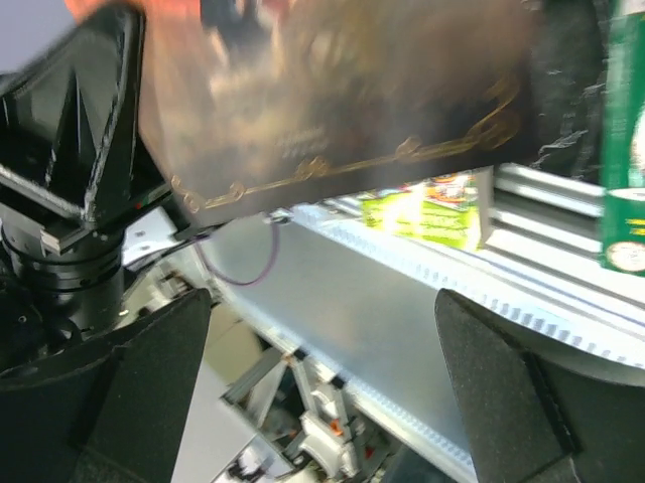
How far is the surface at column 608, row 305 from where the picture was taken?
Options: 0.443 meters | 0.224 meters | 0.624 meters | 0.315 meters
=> 0.315 meters
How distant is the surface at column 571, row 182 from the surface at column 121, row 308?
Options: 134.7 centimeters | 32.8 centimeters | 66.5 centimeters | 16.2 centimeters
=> 32.8 centimeters
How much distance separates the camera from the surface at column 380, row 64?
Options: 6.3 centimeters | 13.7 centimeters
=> 13.7 centimeters
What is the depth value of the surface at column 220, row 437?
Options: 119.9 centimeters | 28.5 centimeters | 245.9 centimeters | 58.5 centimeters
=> 245.9 centimeters
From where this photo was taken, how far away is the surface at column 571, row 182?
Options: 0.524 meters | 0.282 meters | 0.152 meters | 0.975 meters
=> 0.282 meters
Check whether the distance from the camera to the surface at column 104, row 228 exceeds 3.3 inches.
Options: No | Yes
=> Yes
